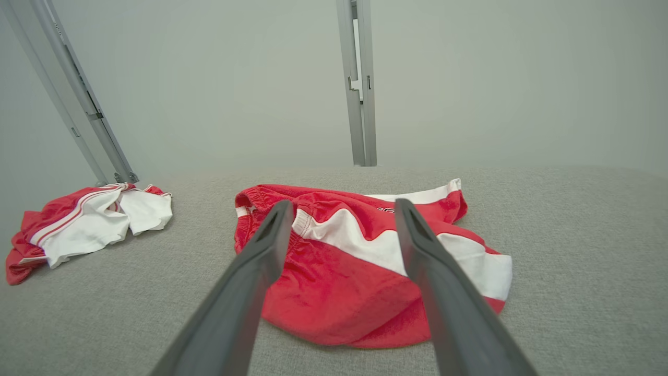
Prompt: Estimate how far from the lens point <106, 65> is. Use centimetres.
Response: About 87.7cm

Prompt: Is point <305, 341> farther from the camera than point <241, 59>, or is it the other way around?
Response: Point <241, 59>

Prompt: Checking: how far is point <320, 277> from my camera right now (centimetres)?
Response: About 23.8cm

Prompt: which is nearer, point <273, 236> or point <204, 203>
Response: Point <273, 236>

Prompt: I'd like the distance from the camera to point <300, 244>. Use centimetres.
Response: About 24.9cm

